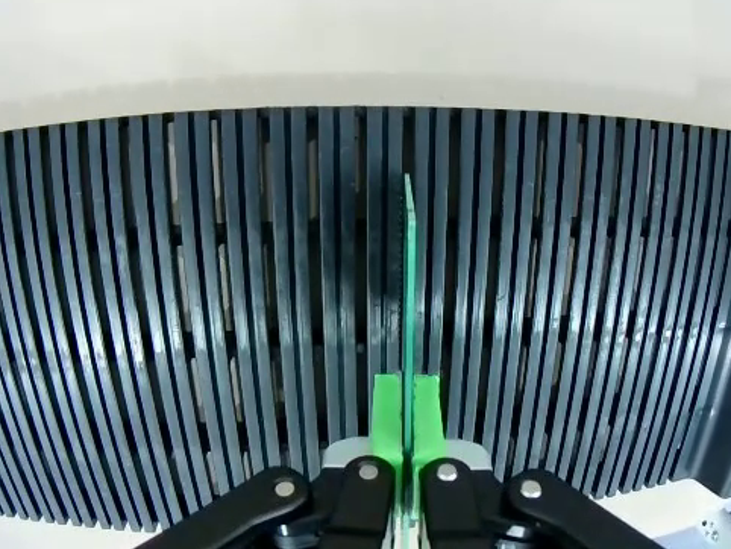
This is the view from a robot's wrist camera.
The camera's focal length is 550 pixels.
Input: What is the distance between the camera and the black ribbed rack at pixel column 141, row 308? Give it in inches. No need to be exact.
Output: 7
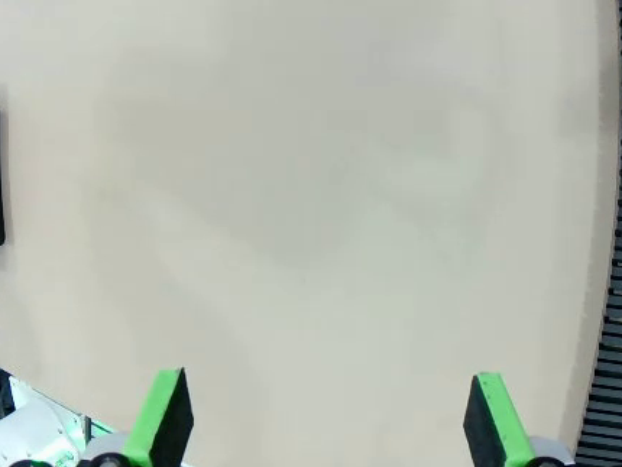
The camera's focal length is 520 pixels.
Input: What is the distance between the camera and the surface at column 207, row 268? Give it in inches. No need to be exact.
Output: 16
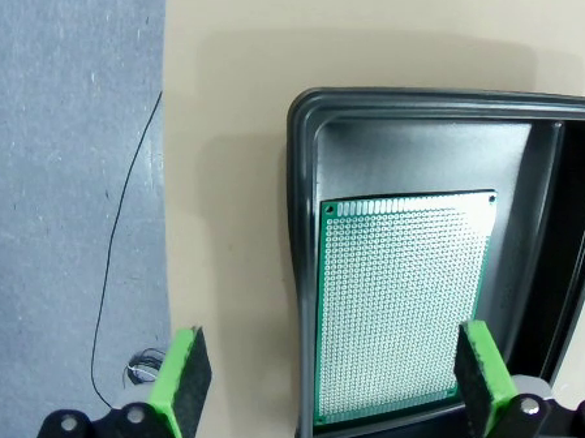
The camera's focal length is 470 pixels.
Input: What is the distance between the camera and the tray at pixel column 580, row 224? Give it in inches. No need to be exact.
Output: 7
